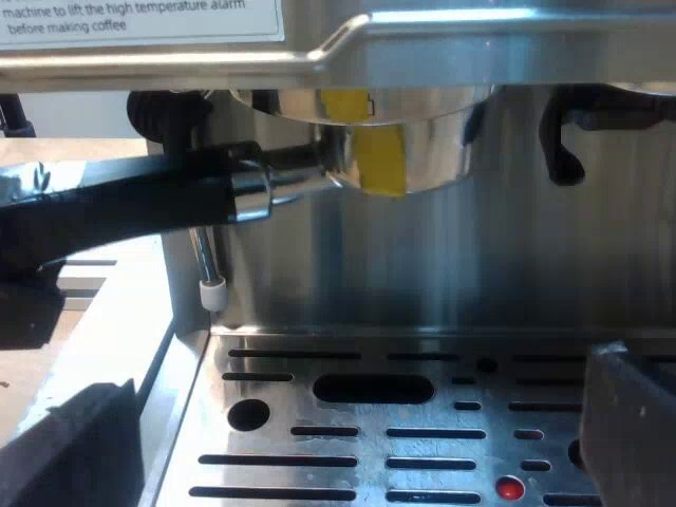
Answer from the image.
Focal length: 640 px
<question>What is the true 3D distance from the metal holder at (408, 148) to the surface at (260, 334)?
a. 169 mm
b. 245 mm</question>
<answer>a</answer>
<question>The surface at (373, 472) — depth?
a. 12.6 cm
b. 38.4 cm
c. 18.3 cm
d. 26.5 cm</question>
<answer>d</answer>
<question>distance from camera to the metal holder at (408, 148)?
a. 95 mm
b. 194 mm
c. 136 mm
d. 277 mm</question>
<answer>b</answer>
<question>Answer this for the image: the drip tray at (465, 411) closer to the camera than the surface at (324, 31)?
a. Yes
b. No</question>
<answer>b</answer>
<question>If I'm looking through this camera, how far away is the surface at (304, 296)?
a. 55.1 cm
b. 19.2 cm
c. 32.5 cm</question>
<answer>c</answer>
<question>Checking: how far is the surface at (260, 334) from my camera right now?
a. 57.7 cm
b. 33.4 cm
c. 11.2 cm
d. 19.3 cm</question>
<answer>b</answer>
